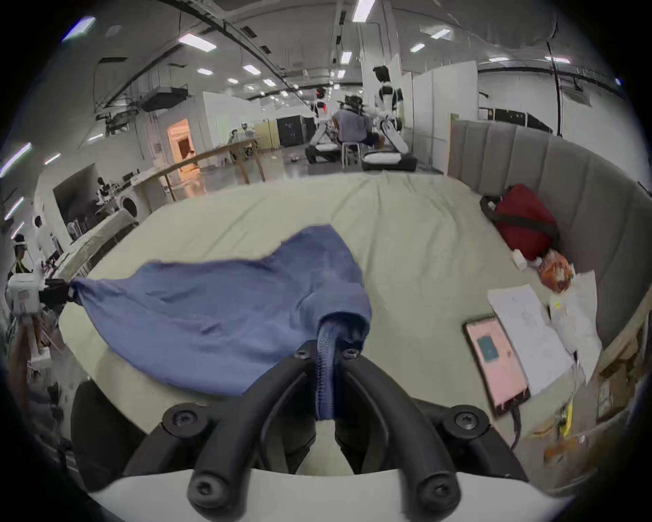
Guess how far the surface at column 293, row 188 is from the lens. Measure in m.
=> Approx. 0.835 metres
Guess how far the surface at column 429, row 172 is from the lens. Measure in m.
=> Approx. 2.556 metres
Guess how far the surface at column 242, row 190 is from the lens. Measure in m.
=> Approx. 0.942 metres
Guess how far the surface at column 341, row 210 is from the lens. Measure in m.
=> Approx. 0.586 metres
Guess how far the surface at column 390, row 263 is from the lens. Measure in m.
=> Approx. 0.373 metres
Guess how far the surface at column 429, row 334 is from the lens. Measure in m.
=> Approx. 0.243 metres
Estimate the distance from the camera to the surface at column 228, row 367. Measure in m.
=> Approx. 0.163 metres
